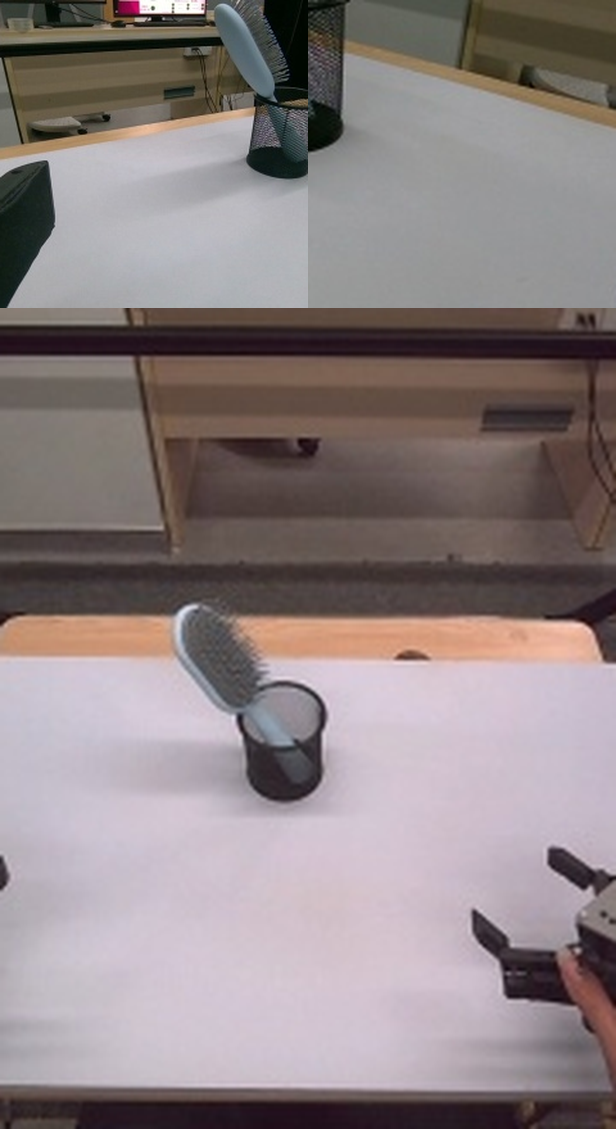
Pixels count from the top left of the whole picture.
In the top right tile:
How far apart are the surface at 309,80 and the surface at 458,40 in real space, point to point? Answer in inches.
51
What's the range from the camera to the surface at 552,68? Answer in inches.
61
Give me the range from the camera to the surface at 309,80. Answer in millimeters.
316
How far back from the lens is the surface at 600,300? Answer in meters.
0.26
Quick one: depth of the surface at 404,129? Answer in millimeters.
388
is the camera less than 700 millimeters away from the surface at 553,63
No
